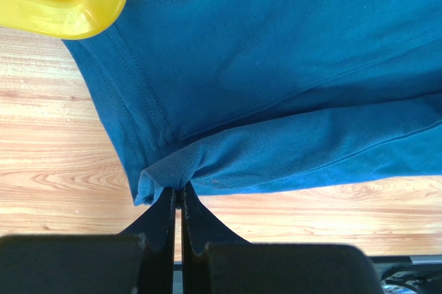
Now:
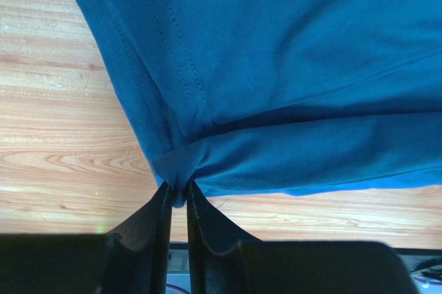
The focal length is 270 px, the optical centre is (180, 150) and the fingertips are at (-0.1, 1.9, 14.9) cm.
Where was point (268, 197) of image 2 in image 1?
[228, 207]
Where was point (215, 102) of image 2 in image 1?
[173, 122]
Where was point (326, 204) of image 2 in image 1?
[280, 212]
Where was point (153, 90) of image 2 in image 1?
[127, 115]
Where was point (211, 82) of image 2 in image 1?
[169, 107]
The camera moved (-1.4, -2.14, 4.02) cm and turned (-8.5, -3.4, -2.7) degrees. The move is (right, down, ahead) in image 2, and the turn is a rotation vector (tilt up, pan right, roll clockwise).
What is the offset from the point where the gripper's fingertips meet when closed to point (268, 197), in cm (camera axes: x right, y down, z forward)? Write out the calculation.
Same point in image 1: (228, 207)
Lens distortion: small
With the camera's turn undone = (228, 207) rotated by (8.5, 3.4, 2.7) degrees = (242, 169)
Parallax in y = 169 - 197 = -28 px
Pixels from centre = 169 - 150 = 19 px
Depth = (focal length × move down - pixels from centre × move ahead) / parallax = (270 × (-2.14) - 19 × 4.02) / (-28) = (-577.8 - 76.38) / (-28) = -654.18 / (-28) = 23.4 cm
Right of the camera = (x - centre x) × depth / focal length = (268 - 180) × 23.4 / 270 = 7.6 cm
Down from the camera = (y - centre y) × depth / focal length = (197 - 150) × 23.4 / 270 = 4.1 cm
From the fingertips = (right, down, depth) - fingertips = (7.6, 4.1, 23.4) - (-0.1, 1.9, 14.9) = (7.7, 2.2, 8.5) cm
If I closed now, would that point be between the fingertips? no
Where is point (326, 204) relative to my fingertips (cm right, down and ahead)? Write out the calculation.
Same point in image 1: (280, 212)
Lens distortion: small
With the camera's turn undone = (280, 212) rotated by (8.5, 3.4, 2.7) degrees = (294, 177)
Parallax in x = 294 - 326 = -32 px
Pixels from centre = 294 - 180 = 114 px
Depth = (focal length × move right - pixels from centre × move ahead) / parallax = (270 × (-1.4) - 114 × 4.02) / (-32) = (-378 - 458.28) / (-32) = -836.28 / (-32) = 26.1 cm
Right of the camera = (x - centre x) × depth / focal length = (326 - 180) × 26.1 / 270 = 14.1 cm
Down from the camera = (y - centre y) × depth / focal length = (204 - 150) × 26.1 / 270 = 5.2 cm
From the fingertips = (right, down, depth) - fingertips = (14.1, 5.2, 26.1) - (-0.1, 1.9, 14.9) = (14.2, 3.3, 11.2) cm
If I closed now, would that point be between the fingertips? no
